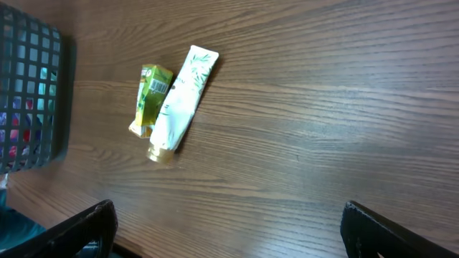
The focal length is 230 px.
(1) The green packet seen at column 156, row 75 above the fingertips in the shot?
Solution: yes
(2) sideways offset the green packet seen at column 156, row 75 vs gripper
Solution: left 12.8 centimeters
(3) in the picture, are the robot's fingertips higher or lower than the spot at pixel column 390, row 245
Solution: higher
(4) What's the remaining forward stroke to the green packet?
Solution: 34.2 centimeters
